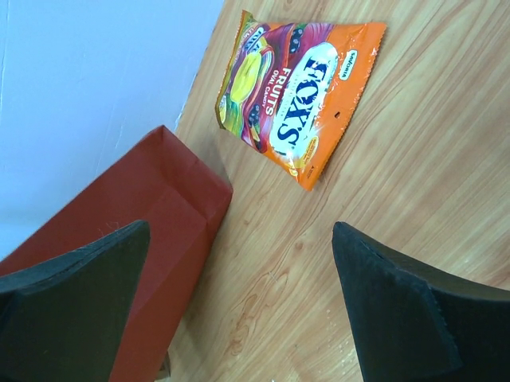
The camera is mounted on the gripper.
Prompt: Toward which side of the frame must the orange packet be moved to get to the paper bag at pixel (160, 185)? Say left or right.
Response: left

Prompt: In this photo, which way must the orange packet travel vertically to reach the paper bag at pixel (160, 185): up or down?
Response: down

